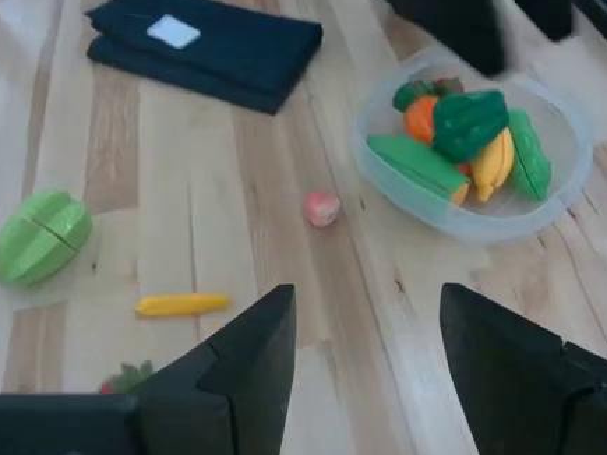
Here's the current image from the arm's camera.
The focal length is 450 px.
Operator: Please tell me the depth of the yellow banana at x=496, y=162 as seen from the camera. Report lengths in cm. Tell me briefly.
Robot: It's 33.7 centimeters away.
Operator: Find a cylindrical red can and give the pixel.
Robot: I don't see the cylindrical red can anywhere in the frame.
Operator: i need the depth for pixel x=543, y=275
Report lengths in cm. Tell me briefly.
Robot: Approximately 32.8 centimeters.
